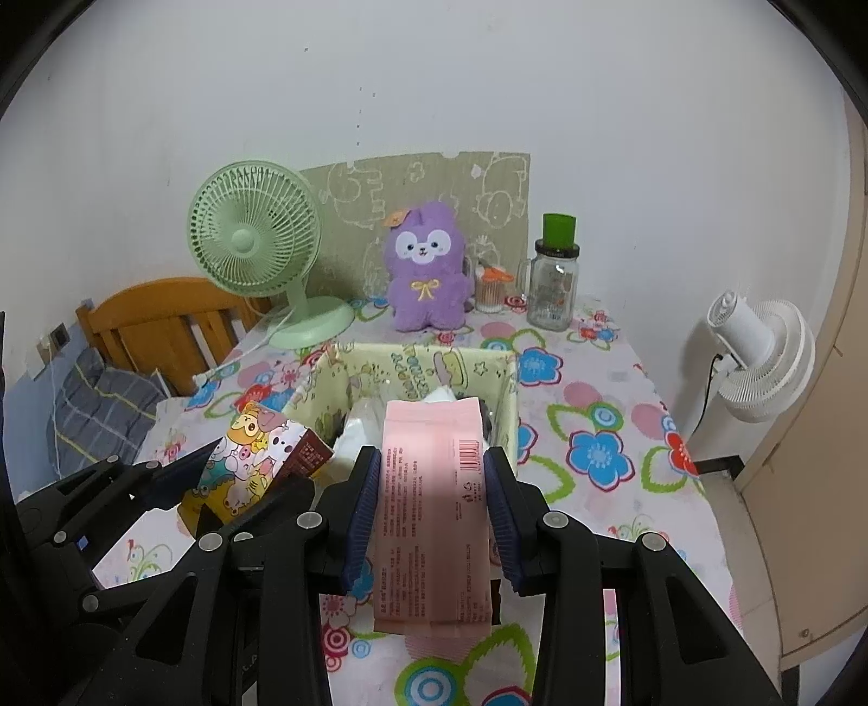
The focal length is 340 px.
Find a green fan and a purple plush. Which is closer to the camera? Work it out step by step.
Green fan: pixel (254, 226), depth: about 37.2 cm
Purple plush: pixel (429, 288), depth: about 51.3 cm
Depths: 37.2 < 51.3
Closer: green fan
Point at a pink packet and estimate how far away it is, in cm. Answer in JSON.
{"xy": [432, 587], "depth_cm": 9.2}
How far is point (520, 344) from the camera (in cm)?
49.8
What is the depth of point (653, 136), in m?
0.400
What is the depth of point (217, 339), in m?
0.730
